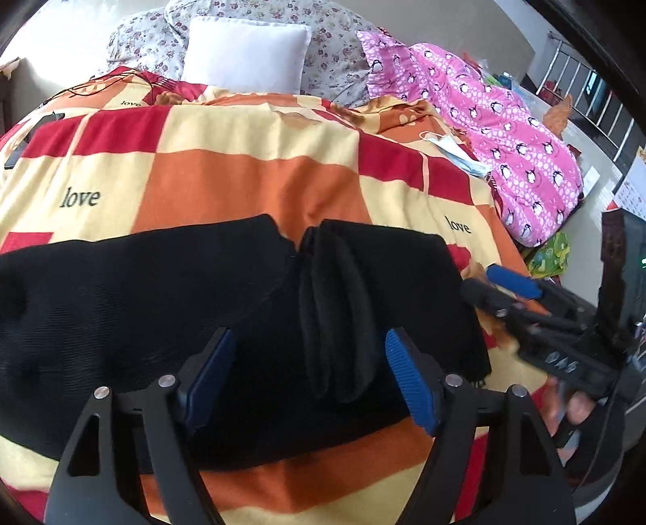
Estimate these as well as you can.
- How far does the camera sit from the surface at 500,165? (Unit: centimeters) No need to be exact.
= 63
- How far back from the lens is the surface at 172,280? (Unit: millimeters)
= 130
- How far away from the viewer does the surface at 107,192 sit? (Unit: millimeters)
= 169
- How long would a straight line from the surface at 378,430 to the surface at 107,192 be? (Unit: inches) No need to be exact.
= 12
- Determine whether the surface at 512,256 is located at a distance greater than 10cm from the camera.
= Yes.
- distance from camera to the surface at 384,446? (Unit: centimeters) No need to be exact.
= 12
